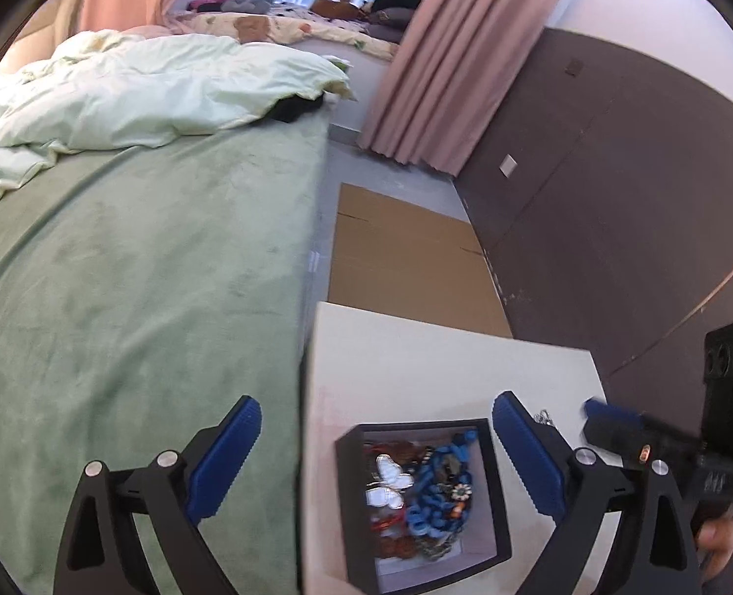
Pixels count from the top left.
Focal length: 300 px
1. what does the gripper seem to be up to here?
it looks like it's picking up or putting away small jewelry pieces using the open box on the table.
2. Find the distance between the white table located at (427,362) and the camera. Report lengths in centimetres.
Roughly 29.6 centimeters from the viewpoint.
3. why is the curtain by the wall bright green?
it isn't green, the curtain is a dusty pink.
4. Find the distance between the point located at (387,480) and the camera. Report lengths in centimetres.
Maybe 18.5 centimeters.
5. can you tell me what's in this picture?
a gripper is held over a white table with an open dark box of jewelry-like trinkets on it, next to a bed with a green cover, with a cardboard sheet and a pink curtain further back.
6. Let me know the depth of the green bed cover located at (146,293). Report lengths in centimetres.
Somewhere near 23.0 centimeters.
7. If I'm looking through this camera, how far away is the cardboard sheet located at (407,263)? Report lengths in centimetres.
The cardboard sheet located at (407,263) sits about 110.9 centimeters away.
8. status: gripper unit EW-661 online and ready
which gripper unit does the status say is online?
the unit that's online is EW-661.
